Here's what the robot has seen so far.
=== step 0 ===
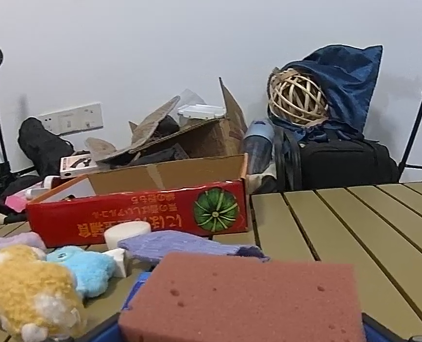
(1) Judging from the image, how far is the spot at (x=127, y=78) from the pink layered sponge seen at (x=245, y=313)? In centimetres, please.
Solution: Measured point to point, the spot at (x=127, y=78) and the pink layered sponge seen at (x=245, y=313) are 121.2 cm apart.
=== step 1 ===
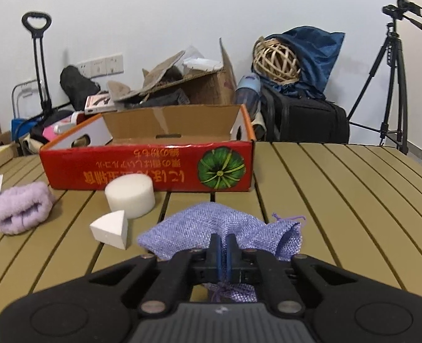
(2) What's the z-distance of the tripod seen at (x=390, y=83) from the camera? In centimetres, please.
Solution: The distance from the camera to the tripod seen at (x=390, y=83) is 67.1 cm.
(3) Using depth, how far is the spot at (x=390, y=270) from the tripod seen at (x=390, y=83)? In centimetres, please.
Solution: A string stretched from the spot at (x=390, y=270) to the tripod seen at (x=390, y=83) would measure 87.1 cm.
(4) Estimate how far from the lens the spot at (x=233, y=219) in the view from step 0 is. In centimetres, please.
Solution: The spot at (x=233, y=219) in the view from step 0 has a depth from the camera of 46.3 cm.
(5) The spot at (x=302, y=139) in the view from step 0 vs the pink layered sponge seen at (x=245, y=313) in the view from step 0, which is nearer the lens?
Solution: Of the spot at (x=302, y=139) in the view from step 0 and the pink layered sponge seen at (x=245, y=313) in the view from step 0, nearest the camera position is the pink layered sponge seen at (x=245, y=313) in the view from step 0.
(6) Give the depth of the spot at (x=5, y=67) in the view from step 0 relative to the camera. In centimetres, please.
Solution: The spot at (x=5, y=67) in the view from step 0 appears at a camera distance of 123.6 cm.
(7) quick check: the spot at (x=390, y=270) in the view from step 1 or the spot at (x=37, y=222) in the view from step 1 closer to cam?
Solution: Of the spot at (x=390, y=270) in the view from step 1 and the spot at (x=37, y=222) in the view from step 1, the lower depth value goes to the spot at (x=390, y=270) in the view from step 1.
